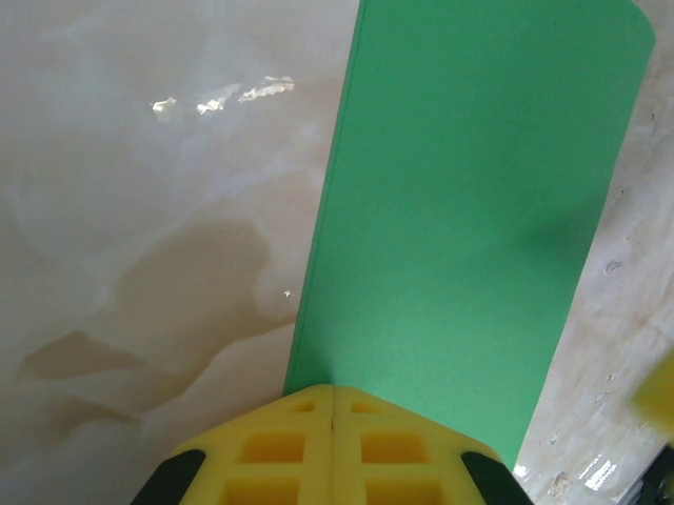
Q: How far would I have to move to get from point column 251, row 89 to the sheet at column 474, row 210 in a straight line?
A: about 63 millimetres
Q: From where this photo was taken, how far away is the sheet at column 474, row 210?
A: about 102 millimetres
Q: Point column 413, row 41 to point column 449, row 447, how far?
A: about 72 millimetres
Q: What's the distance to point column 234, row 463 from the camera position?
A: about 61 millimetres
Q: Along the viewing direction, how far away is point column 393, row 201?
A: about 86 millimetres
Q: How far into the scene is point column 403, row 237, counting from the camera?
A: about 91 millimetres
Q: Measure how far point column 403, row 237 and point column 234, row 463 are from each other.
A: about 55 millimetres
